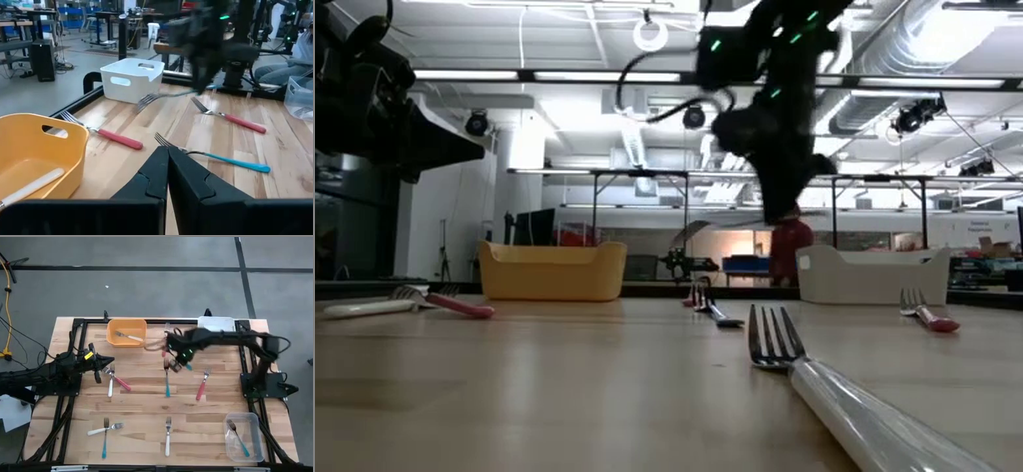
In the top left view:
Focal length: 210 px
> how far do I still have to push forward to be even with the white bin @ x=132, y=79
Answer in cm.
44 cm
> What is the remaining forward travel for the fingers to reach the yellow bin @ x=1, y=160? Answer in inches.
7 in
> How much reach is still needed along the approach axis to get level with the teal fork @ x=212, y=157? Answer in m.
0.23 m
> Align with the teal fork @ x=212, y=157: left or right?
Right
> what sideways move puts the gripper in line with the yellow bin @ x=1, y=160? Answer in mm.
Left by 224 mm
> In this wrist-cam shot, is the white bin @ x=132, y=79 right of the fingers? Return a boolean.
False
